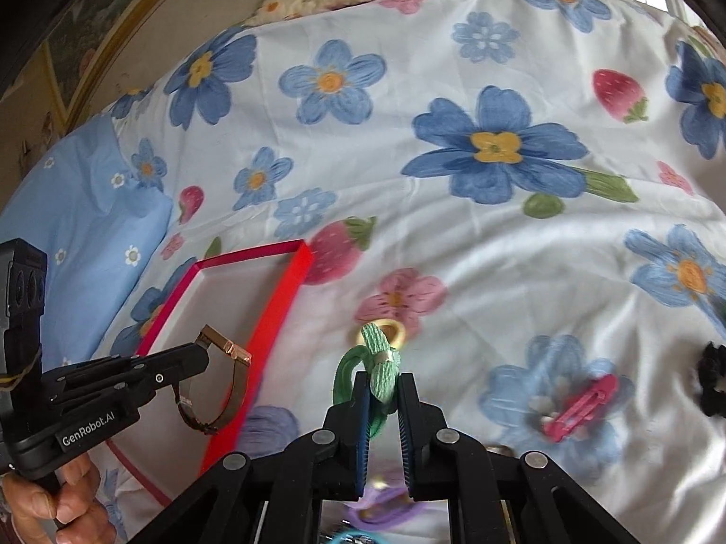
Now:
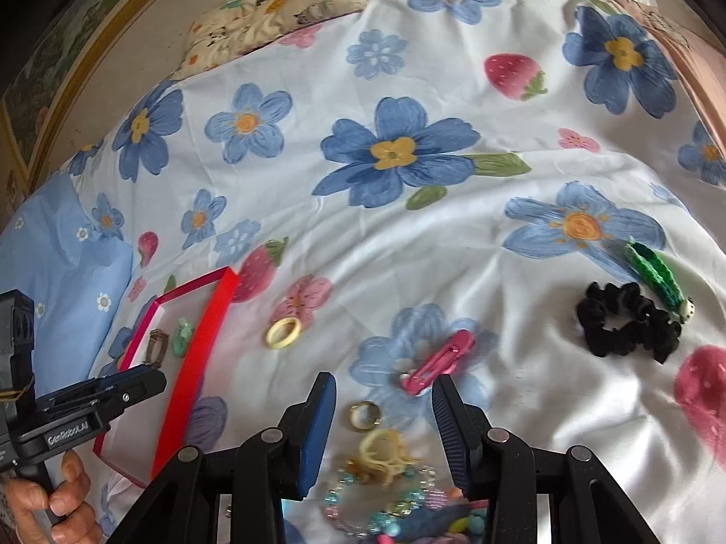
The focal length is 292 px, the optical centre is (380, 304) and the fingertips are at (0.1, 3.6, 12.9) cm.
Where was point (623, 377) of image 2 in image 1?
[719, 438]
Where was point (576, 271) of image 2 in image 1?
[695, 325]
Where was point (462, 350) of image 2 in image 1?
[607, 397]
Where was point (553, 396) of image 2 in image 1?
[673, 452]
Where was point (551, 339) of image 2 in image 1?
[677, 395]
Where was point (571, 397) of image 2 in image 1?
[687, 454]
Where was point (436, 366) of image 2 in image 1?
[580, 411]
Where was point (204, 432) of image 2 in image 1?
[262, 450]
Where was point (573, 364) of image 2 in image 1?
[692, 422]
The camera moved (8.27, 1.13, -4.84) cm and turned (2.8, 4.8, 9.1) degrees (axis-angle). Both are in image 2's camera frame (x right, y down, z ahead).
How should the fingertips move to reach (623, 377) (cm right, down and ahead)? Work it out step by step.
In image 1: (719, 438)
Lens distortion: too large to triangulate
Estimated depth ~ 13.5 cm
Right of the camera ~ 15.6 cm
Down from the camera ~ 4.7 cm
From the fingertips = (right, down, depth) - fingertips = (15.6, 4.7, 13.5) - (0.1, 3.6, 12.9) = (15.5, 1.1, 0.6) cm
Would the fingertips close on that exact spot? no
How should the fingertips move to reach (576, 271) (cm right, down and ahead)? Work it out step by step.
In image 1: (695, 325)
Lens distortion: too large to triangulate
Estimated depth ~ 19.5 cm
Right of the camera ~ 15.7 cm
Down from the camera ~ -2.7 cm
From the fingertips = (right, down, depth) - fingertips = (15.7, -2.7, 19.5) - (0.1, 3.6, 12.9) = (15.6, -6.3, 6.6) cm
Would the fingertips close on that exact spot? no
